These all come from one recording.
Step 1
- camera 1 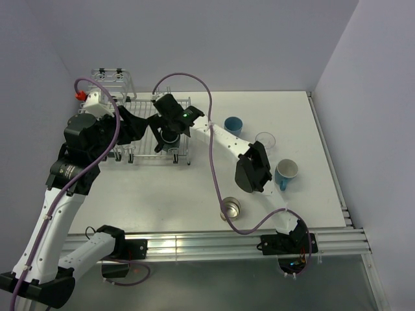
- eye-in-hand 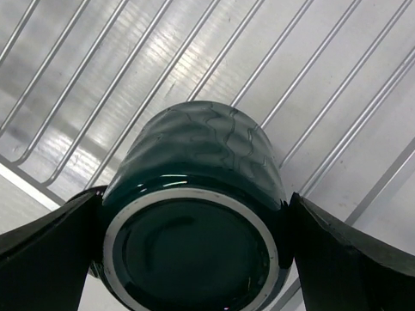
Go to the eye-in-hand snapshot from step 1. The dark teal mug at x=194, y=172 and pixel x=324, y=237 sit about 46 mm from each other.
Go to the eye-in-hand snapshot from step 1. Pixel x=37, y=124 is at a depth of 269 mm.
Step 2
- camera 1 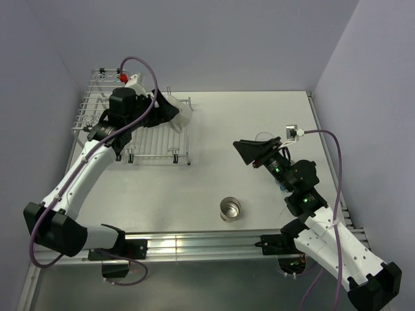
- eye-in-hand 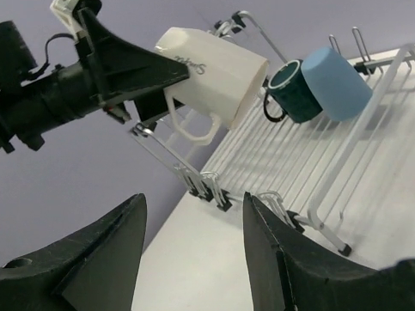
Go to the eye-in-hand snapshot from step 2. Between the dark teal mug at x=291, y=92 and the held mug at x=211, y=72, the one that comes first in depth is the held mug.
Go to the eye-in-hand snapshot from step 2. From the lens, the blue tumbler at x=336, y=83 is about 510 mm away.
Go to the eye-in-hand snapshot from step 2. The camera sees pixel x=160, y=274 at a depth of 719 mm.
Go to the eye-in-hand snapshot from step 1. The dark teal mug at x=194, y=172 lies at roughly 113 mm from the camera.
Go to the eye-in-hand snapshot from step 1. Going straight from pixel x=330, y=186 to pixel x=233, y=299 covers 163 mm.
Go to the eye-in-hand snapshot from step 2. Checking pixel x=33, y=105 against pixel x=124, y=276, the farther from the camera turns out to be pixel x=33, y=105.
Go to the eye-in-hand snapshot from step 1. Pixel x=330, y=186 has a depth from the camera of 265 mm.
